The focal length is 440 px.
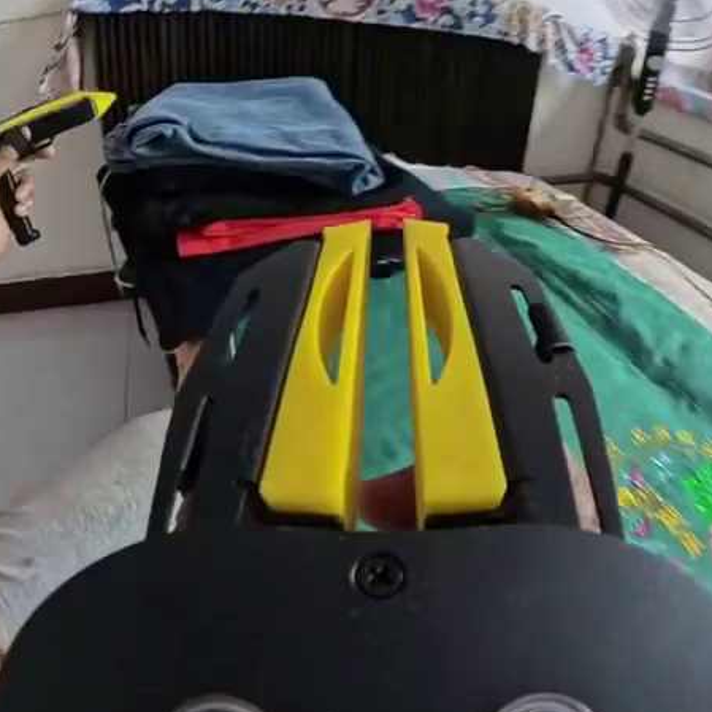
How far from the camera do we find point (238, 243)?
596mm

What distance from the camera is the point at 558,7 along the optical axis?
105.8 centimetres

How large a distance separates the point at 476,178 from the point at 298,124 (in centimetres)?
63.3

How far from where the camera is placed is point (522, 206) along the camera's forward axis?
96.3 cm

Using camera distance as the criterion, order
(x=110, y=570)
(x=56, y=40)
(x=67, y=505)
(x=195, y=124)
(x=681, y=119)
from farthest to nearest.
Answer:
1. (x=681, y=119)
2. (x=56, y=40)
3. (x=195, y=124)
4. (x=67, y=505)
5. (x=110, y=570)

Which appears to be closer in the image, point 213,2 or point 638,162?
point 213,2

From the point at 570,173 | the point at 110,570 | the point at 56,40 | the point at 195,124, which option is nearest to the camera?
the point at 110,570

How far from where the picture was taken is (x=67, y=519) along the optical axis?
1.168 feet

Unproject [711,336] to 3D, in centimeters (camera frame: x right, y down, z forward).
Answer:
(60.5, 0.5, 62.2)

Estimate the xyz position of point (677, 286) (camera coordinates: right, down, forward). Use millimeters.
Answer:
(667, -109, 772)

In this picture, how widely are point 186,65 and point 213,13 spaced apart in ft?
0.461

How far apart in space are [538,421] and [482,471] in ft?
0.044

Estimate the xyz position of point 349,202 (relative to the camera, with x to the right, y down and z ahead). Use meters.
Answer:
(-0.012, -0.221, 0.619)

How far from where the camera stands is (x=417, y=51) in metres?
0.978

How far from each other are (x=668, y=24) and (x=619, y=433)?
1140 mm

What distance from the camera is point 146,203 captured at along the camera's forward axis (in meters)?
0.554

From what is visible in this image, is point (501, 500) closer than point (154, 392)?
Yes

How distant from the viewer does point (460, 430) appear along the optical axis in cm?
7.3

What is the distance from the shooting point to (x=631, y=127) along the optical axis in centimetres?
115.8

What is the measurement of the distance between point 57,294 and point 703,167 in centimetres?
221.0

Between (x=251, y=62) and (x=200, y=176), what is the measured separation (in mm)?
560

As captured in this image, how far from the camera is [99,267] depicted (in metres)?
1.268

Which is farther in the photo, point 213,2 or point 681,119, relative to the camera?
point 681,119
